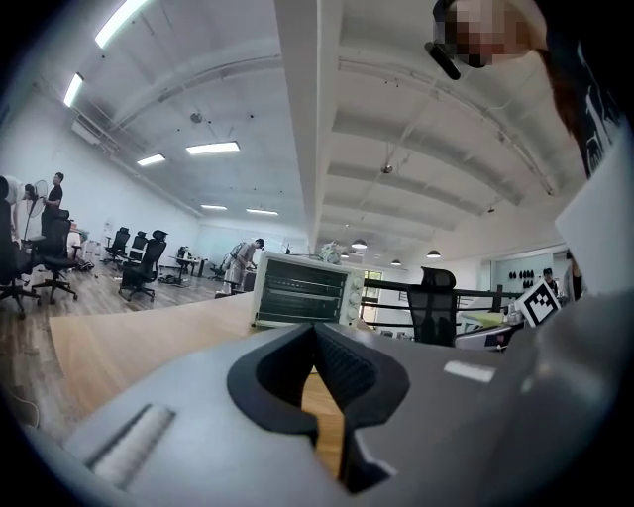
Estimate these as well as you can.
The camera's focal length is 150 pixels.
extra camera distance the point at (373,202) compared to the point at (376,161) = 6.3 ft.
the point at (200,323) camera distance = 1.3 ft.
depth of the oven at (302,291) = 1.8 ft.
